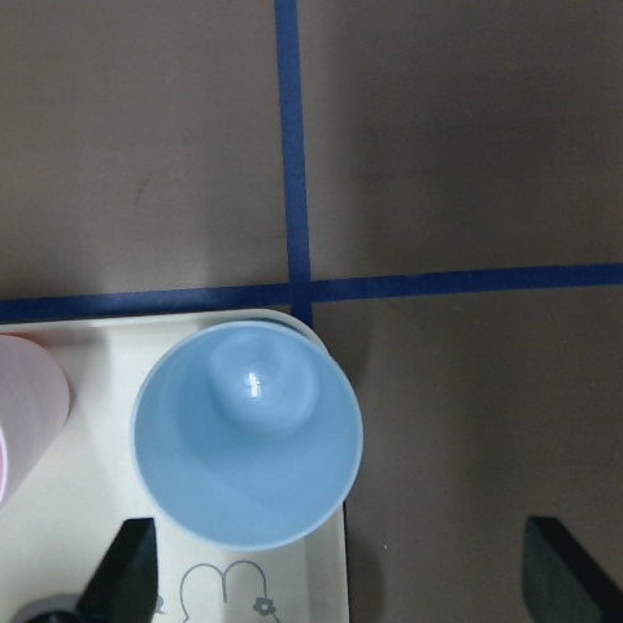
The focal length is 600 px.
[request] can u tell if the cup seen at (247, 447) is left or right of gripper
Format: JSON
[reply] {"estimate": "left"}
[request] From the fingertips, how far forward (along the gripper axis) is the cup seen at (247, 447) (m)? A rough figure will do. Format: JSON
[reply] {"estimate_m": 0.11}
